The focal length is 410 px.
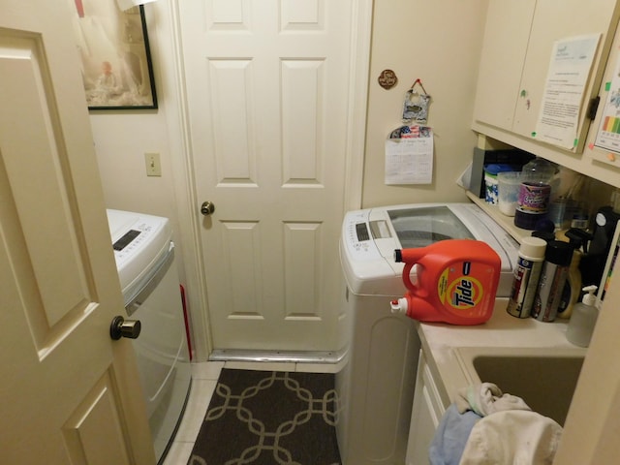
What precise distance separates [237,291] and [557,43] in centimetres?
178

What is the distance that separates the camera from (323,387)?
7.03ft

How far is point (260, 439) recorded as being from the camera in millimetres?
1839

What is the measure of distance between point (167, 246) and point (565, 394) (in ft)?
4.86

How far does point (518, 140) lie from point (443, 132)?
52cm

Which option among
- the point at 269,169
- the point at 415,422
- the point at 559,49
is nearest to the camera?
the point at 559,49

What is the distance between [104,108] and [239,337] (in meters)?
1.39

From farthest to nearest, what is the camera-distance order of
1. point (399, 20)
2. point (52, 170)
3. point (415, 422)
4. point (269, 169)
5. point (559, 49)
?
1. point (269, 169)
2. point (399, 20)
3. point (415, 422)
4. point (559, 49)
5. point (52, 170)

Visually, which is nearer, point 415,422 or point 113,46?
point 415,422

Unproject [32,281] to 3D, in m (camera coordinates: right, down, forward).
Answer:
(-0.48, 0.08, 0.70)

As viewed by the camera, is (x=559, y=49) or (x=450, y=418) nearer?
(x=450, y=418)

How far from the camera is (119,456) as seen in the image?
1.03 metres

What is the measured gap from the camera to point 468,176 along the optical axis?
184 cm

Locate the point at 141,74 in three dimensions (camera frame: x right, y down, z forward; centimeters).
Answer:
(-74, -69, 179)

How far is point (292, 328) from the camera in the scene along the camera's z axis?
7.66 feet

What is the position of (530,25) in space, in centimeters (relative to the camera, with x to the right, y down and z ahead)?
(66, -62, 122)

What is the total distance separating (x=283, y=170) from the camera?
2010 mm

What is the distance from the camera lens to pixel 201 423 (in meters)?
1.92

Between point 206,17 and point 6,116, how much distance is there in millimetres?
1370

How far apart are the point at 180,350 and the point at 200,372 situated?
402 millimetres

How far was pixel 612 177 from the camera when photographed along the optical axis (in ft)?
2.87

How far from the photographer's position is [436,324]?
120 cm

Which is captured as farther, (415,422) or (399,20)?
(399,20)
